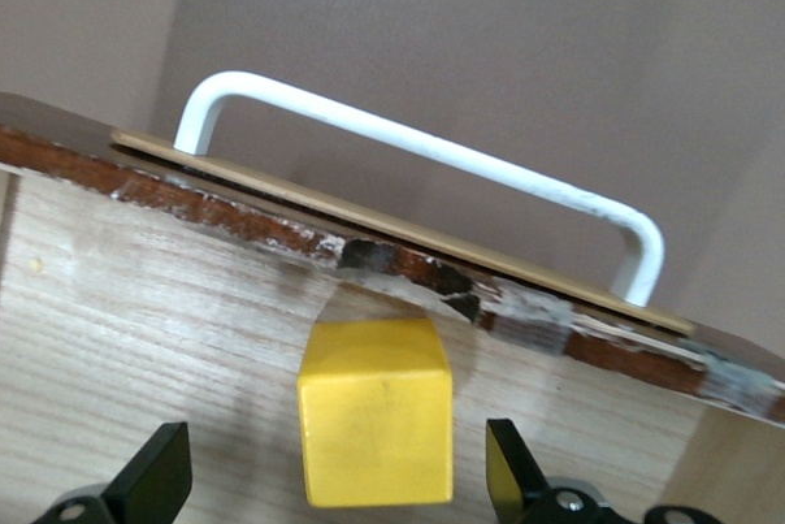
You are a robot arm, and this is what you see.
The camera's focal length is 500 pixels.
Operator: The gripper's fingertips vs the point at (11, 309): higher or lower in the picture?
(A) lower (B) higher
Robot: (A)
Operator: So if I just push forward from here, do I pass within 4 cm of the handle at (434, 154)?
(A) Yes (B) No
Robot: (B)
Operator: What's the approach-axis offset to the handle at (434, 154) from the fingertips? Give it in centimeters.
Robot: 0.5 cm
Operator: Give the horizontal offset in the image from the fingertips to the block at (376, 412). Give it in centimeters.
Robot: right by 1.2 cm
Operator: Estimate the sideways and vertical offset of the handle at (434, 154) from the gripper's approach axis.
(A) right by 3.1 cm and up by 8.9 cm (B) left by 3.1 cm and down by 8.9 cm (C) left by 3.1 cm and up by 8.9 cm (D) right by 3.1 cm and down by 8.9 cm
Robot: (A)
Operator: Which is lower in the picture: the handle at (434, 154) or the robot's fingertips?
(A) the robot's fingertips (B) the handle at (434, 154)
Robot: (A)
